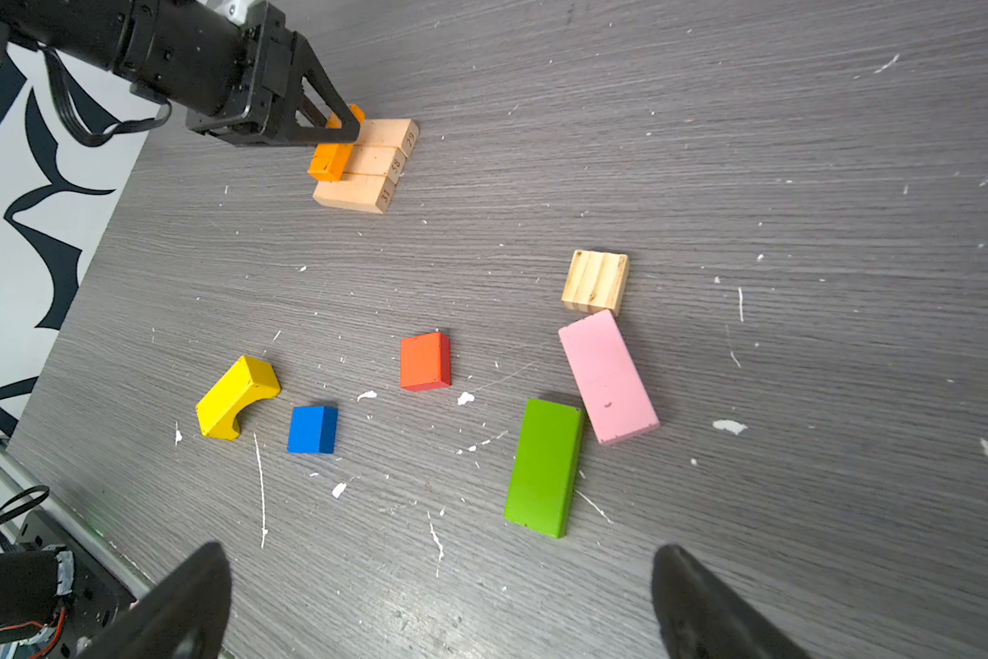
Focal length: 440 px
Question: Is it false that the yellow arch sits left of the photo's centre?
Answer: no

Question: To spot the yellow arch near the beginning of an edge-to-edge sweep of the photo, should the sweep begin at the right or left edge?
Answer: left

Question: Tap the tan cube near (596, 280) on its left side, camera view. Does the tan cube near (596, 280) end up closer or farther, relative to the red block near (424, 361)?
Answer: farther

Question: To grab the red block near (424, 361) from the side while staying clear of the pink block near (607, 376), approach from its left or right side, camera's view?
Answer: left

Question: Horizontally speaking, is the pink block near (607, 376) between the blue block near (312, 428) and the right edge of the image?
Answer: yes

